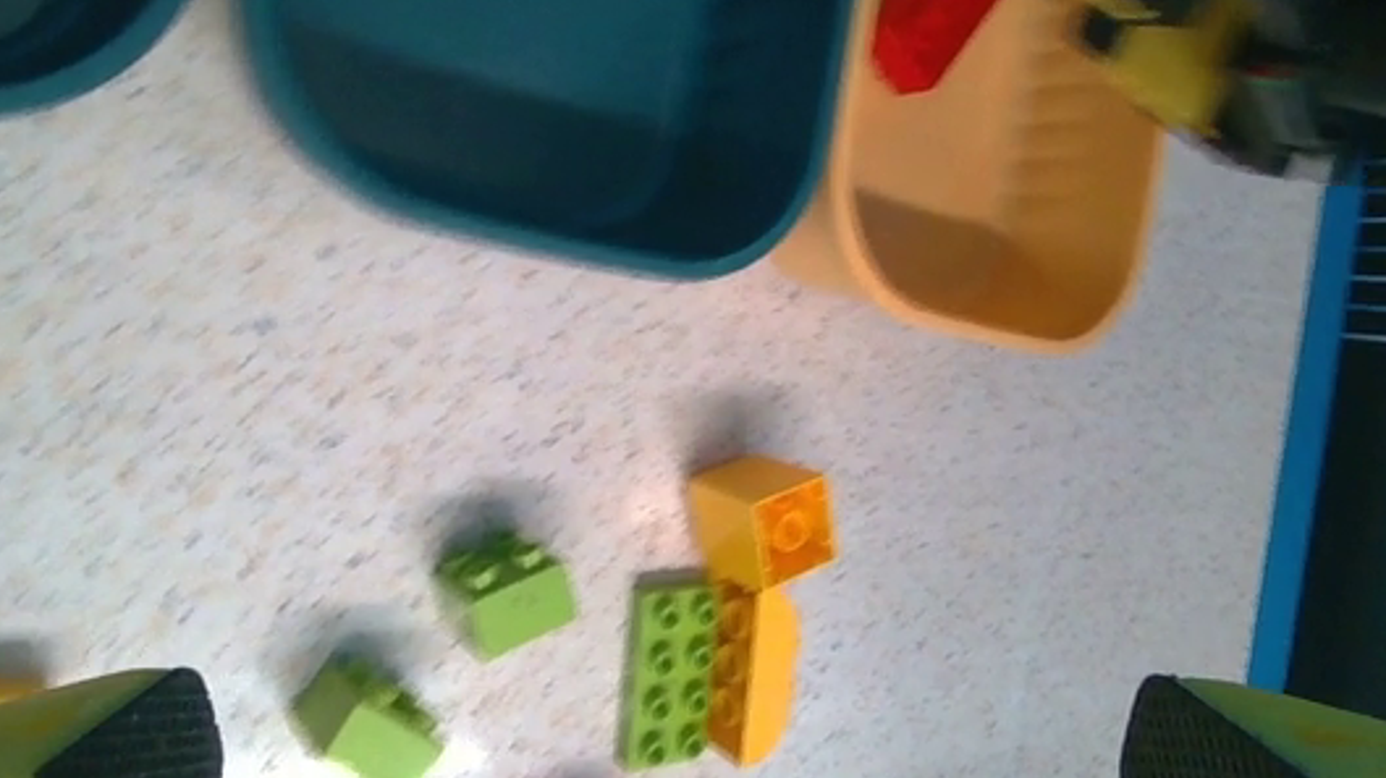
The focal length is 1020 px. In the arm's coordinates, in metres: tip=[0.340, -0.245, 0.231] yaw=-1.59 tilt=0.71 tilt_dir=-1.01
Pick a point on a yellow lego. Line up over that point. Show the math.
Yellow lego: pixel (763, 525)
Spot straight below the gripper: (198, 413)
Offset right in the image ≈ 0.164 m
Offset up in the image ≈ -0.048 m
Image right, in the arm's axes = (cos(yaw), sin(yaw)) = (cos(-1.59), sin(-1.59)) = (-0.019, -1.000)
Image up, in the arm's axes = (-sin(yaw), cos(yaw)) = (1.000, -0.019)
Move = offset right * image right + offset up * image up = 0.164 * (-0.019, -1.000) + (-0.048) * (1.000, -0.019) = (-0.051, -0.163) m
Goal = tip + move = (0.340, -0.245) + (-0.051, -0.163) = (0.289, -0.408) m
Length of the move = sqrt((-0.051)^2 + (-0.163)^2) = 0.171 m
Lined up to begin with (within 0.02 m)? 0.171 >= 0.02, so no
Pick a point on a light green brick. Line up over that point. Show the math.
Light green brick: pixel (506, 588)
Spot straight below the gripper: (198, 413)
Offset right in the image ≈ 0.074 m
Offset up in the image ≈ -0.054 m
Image right, in the arm's axes = (cos(yaw), sin(yaw)) = (cos(-1.59), sin(-1.59)) = (-0.019, -1.000)
Image up, in the arm's axes = (-sin(yaw), cos(yaw)) = (1.000, -0.019)
Move = offset right * image right + offset up * image up = 0.074 * (-0.019, -1.000) + (-0.054) * (1.000, -0.019) = (-0.055, -0.073) m
Goal = tip + move = (0.340, -0.245) + (-0.055, -0.073) = (0.285, -0.318) m
Length of the move = sqrt((-0.055)^2 + (-0.073)^2) = 0.091 m
Lined up to begin with (within 0.02 m)? 0.091 >= 0.02, so no
